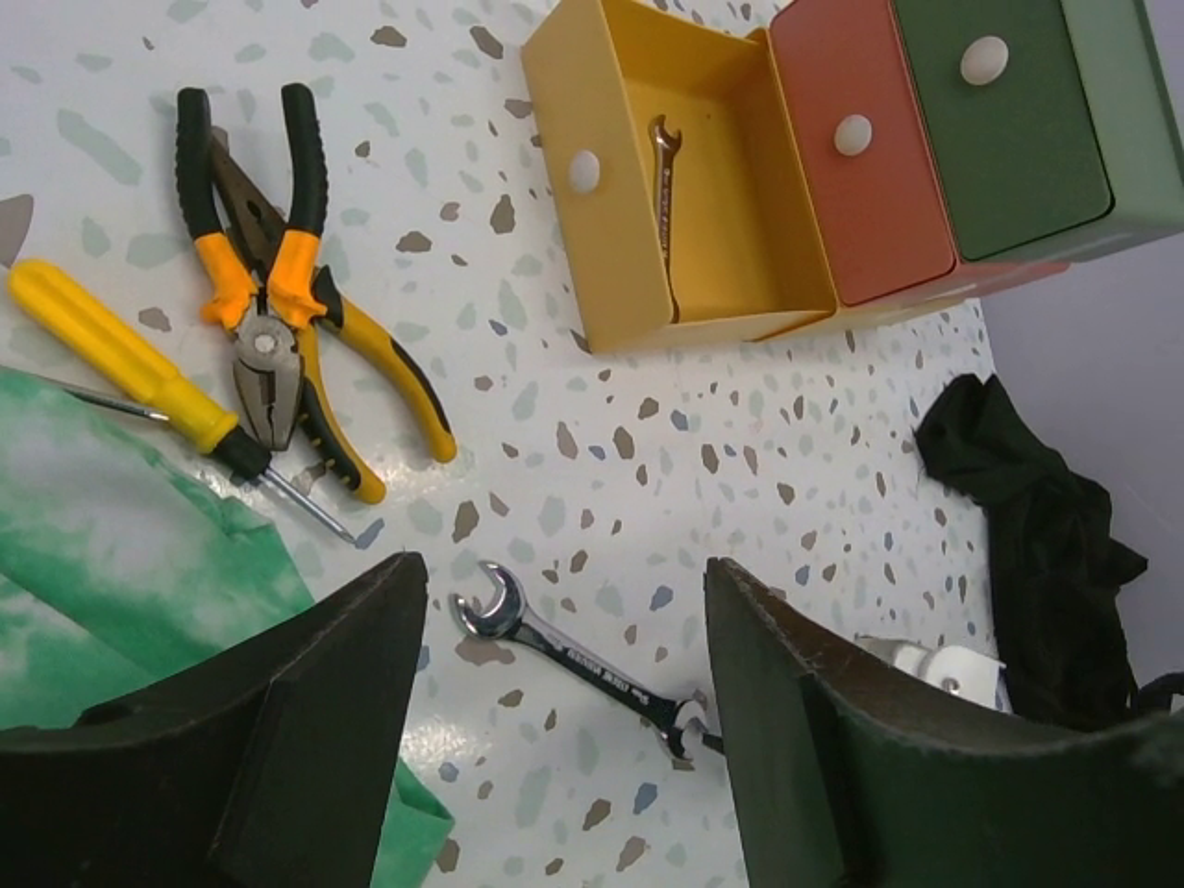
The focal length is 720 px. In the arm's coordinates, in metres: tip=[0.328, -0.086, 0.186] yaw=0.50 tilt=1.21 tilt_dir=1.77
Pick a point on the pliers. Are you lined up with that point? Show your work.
Pliers: at (272, 296)
Spot straight below the gripper: (302, 604)
Error right in the image ≈ -0.031 m
Error up in the image ≈ 0.113 m
Image right, in the arm's axes = (cos(yaw), sin(yaw)) = (cos(0.50), sin(0.50)) = (0.878, 0.479)
Image up, in the arm's axes = (-sin(yaw), cos(yaw)) = (-0.479, 0.878)
Move = error right × image right + error up × image up = -0.031 × (0.878, 0.479) + 0.113 × (-0.479, 0.878) = (-0.081, 0.084) m
New position = tip + move = (0.328, -0.086) + (-0.081, 0.084) = (0.247, -0.002) m
Distance to move = √((-0.081)² + 0.084²) = 0.117 m
Lined up (within 0.02 m)? 0.117 ≥ 0.02, so no
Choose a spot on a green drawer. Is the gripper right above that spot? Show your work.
Green drawer: at (1022, 171)
Spot straight below the gripper: (302, 604)
Error right in the image ≈ 0.264 m
Error up in the image ≈ 0.209 m
Image right, in the arm's axes = (cos(yaw), sin(yaw)) = (cos(0.50), sin(0.50)) = (0.878, 0.479)
Image up, in the arm's axes = (-sin(yaw), cos(yaw)) = (-0.479, 0.878)
Move = error right × image right + error up × image up = 0.264 × (0.878, 0.479) + 0.209 × (-0.479, 0.878) = (0.132, 0.310) m
New position = tip + move = (0.328, -0.086) + (0.132, 0.310) = (0.460, 0.224) m
Distance to move = √(0.132² + 0.310²) = 0.337 m
Lined up (within 0.02 m)? 0.337 ≥ 0.02, so no
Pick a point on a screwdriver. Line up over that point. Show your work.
Screwdriver: at (43, 287)
Spot straight below the gripper: (302, 604)
Error right in the image ≈ -0.098 m
Error up in the image ≈ 0.098 m
Image right, in the arm's axes = (cos(yaw), sin(yaw)) = (cos(0.50), sin(0.50)) = (0.878, 0.479)
Image up, in the arm's axes = (-sin(yaw), cos(yaw)) = (-0.479, 0.878)
Move = error right × image right + error up × image up = -0.098 × (0.878, 0.479) + 0.098 × (-0.479, 0.878) = (-0.133, 0.039) m
New position = tip + move = (0.328, -0.086) + (-0.133, 0.039) = (0.195, -0.047) m
Distance to move = √((-0.133)² + 0.039²) = 0.139 m
Lined up before moving (within 0.02 m)? 0.139 ≥ 0.02, so no
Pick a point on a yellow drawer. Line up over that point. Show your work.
Yellow drawer: at (611, 63)
Spot straight below the gripper: (302, 604)
Error right in the image ≈ 0.099 m
Error up in the image ≈ 0.263 m
Image right, in the arm's axes = (cos(yaw), sin(yaw)) = (cos(0.50), sin(0.50)) = (0.878, 0.479)
Image up, in the arm's axes = (-sin(yaw), cos(yaw)) = (-0.479, 0.878)
Move = error right × image right + error up × image up = 0.099 × (0.878, 0.479) + 0.263 × (-0.479, 0.878) = (-0.039, 0.278) m
New position = tip + move = (0.328, -0.086) + (-0.039, 0.278) = (0.289, 0.192) m
Distance to move = √((-0.039)² + 0.278²) = 0.281 m
Lined up before moving (within 0.02 m)? 0.281 ≥ 0.02, so no
